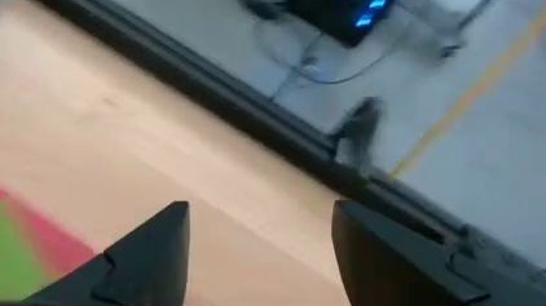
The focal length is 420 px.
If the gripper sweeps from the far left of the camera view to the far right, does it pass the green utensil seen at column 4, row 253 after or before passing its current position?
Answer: before
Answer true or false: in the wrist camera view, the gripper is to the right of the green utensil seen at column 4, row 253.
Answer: true
